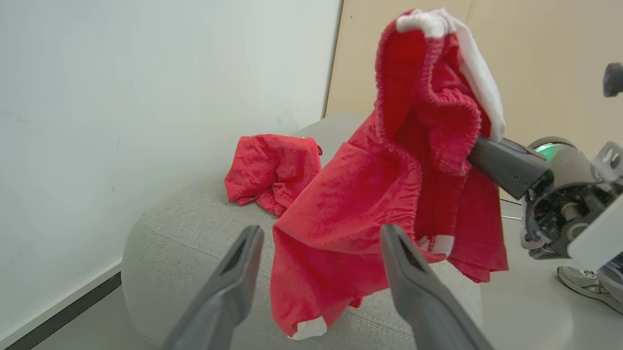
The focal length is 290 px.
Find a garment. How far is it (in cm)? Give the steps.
Position in the image: (275, 163)
Edge pixels: (262, 206), (284, 136)
Span in pixels = √((284 − 262)² + (206 − 136)²) = 73 px
Physical span ≈ 11.6 cm
Distance from the camera = focal length × physical span ÷ span in pixels = 290 × 11.6 ÷ 73 = 46.1 cm
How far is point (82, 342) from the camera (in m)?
0.588
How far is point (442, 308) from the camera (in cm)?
6.9
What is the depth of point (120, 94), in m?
0.580
